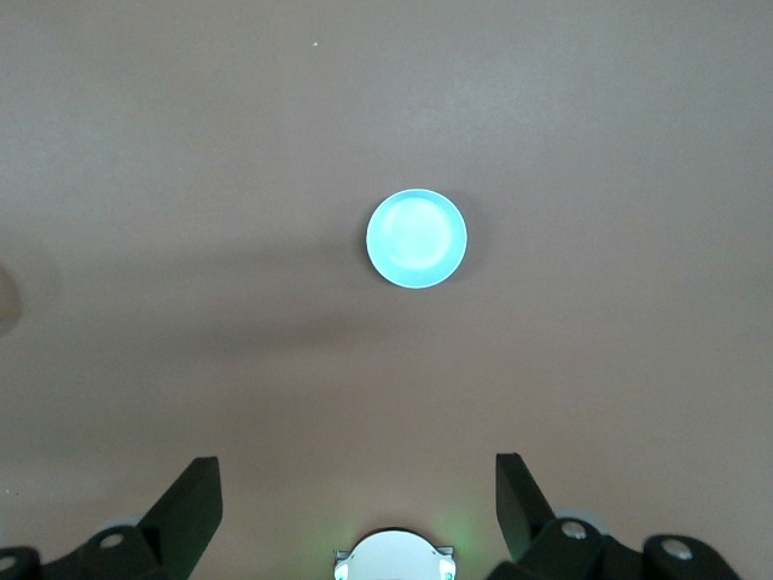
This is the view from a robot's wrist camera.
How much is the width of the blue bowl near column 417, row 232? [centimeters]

12.1

